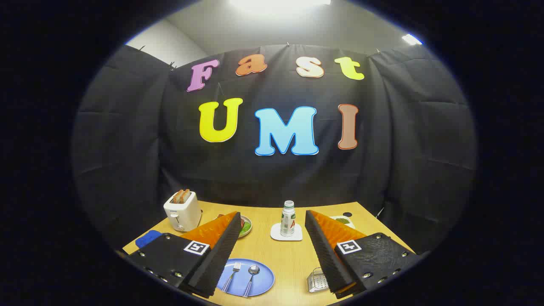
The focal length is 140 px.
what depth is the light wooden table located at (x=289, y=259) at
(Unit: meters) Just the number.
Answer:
0.369
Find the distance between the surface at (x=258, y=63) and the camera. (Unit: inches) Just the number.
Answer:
32.0
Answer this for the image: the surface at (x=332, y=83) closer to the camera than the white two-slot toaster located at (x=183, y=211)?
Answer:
No.
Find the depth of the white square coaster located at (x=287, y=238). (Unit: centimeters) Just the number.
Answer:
50.0
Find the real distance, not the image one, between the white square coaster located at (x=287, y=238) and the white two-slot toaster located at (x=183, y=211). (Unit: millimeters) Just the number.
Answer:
454
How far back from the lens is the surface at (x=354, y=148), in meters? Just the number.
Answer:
0.753
